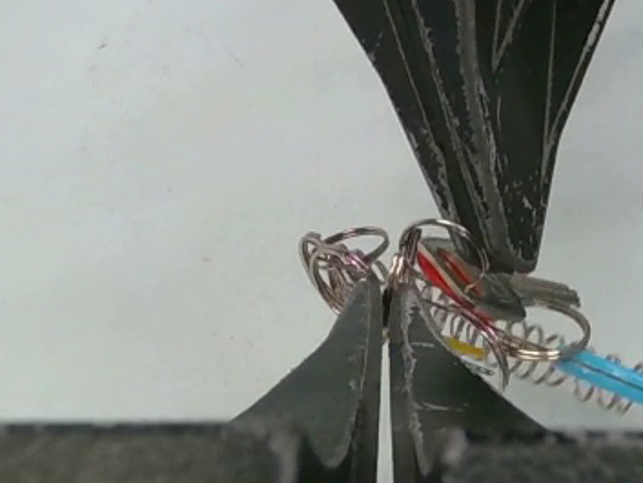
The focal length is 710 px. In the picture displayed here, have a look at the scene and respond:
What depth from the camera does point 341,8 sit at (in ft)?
0.426

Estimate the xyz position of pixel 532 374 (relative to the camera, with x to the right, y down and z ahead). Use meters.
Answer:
(0.107, 0.067, 0.353)

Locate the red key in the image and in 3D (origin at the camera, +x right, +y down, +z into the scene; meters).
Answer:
[441,270], at (0.027, 0.007, 0.159)

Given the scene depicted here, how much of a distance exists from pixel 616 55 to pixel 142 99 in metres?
0.386

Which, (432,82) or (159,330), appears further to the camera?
(159,330)

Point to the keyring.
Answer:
(538, 339)

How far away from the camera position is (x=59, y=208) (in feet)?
2.032

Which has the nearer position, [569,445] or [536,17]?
[569,445]

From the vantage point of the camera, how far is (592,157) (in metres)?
0.372

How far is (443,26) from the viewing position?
0.120 metres

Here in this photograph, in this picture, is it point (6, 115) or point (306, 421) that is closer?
point (306, 421)

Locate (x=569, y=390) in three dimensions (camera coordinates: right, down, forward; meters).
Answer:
(0.122, 0.073, 0.342)

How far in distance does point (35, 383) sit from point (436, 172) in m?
0.504

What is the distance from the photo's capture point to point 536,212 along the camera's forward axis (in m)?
0.134

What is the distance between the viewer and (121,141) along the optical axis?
60.3cm

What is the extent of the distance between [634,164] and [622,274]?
0.196ft

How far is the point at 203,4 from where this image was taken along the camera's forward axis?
60.8cm

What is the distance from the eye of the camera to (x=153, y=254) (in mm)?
537

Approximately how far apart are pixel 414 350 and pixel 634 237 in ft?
0.923
